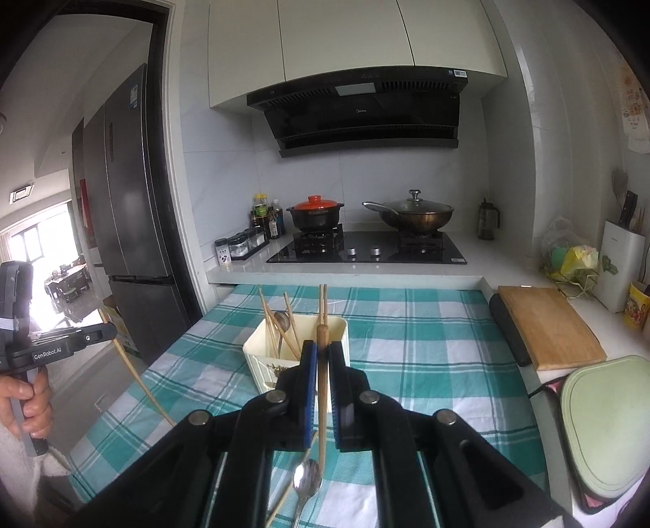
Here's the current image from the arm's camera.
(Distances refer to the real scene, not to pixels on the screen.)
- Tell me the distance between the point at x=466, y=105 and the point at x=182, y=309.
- 1731 mm
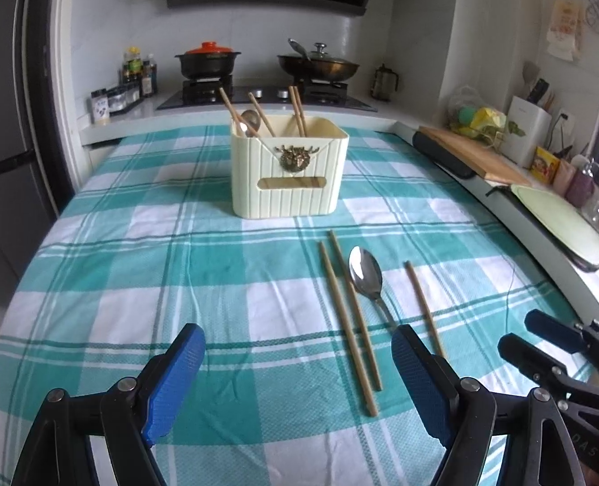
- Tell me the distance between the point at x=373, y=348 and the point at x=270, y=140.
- 271 mm
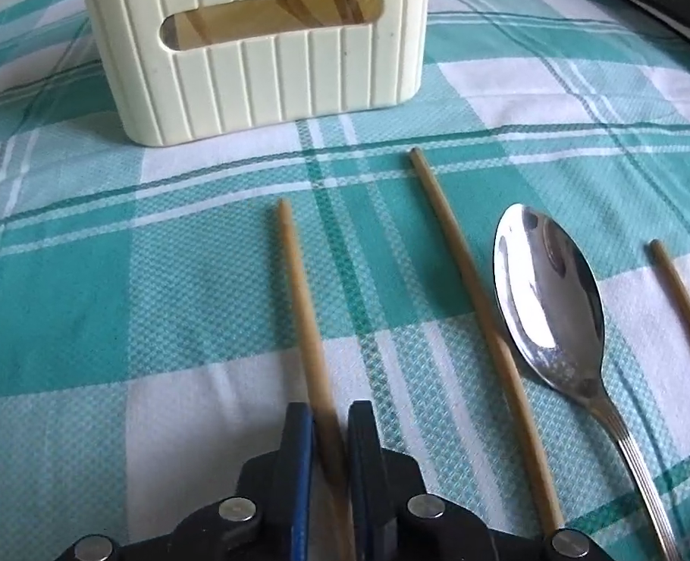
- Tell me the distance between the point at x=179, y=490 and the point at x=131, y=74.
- 171 mm
